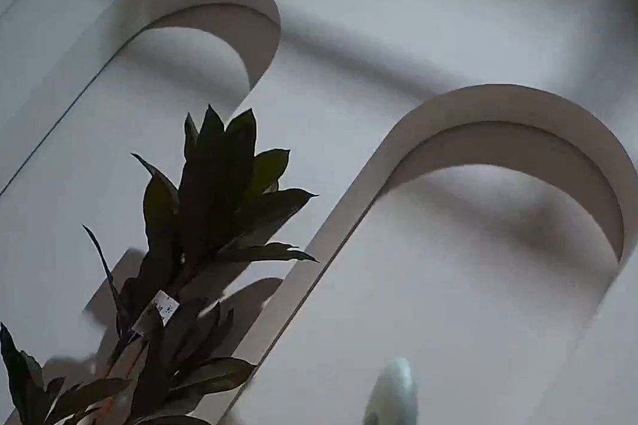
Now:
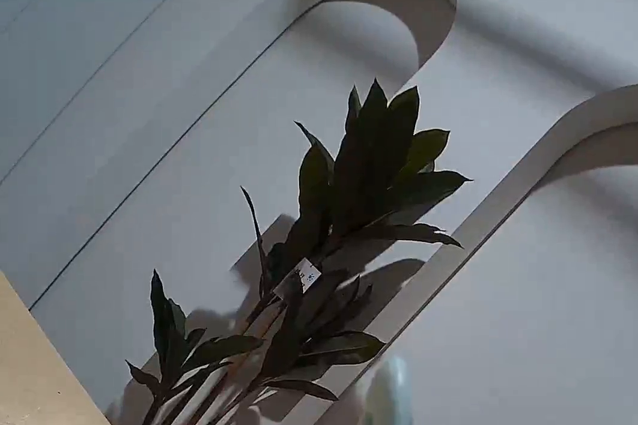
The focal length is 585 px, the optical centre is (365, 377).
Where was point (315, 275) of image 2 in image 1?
[173, 306]
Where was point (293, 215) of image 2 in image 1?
[142, 248]
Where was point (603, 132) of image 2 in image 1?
[434, 137]
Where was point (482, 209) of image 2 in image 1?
[330, 222]
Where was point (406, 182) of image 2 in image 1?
[253, 204]
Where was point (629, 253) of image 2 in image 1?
[473, 248]
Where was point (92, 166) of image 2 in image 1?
out of view
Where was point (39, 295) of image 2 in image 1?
out of view
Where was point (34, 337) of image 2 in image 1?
out of view
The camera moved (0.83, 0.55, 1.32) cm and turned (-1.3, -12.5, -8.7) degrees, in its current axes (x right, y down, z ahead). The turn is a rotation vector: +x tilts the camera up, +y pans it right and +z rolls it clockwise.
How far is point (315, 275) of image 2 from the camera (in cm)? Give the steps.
In image 1: (173, 306)
Lens distortion: small
With the camera's turn undone = (173, 306) rotated by (1.3, 12.5, 8.7) degrees = (319, 278)
Shift in x = 319 - 315 = 4 px, too small to triangulate
Estimated depth ≈ 159.2 cm
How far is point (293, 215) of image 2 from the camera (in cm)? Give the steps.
In image 1: (142, 248)
Lens distortion: small
With the camera's turn undone = (142, 248) rotated by (1.3, 12.5, 8.7) degrees = (299, 220)
Shift in x = 299 - 293 = 6 px, too small to triangulate
Estimated depth ≈ 184.8 cm
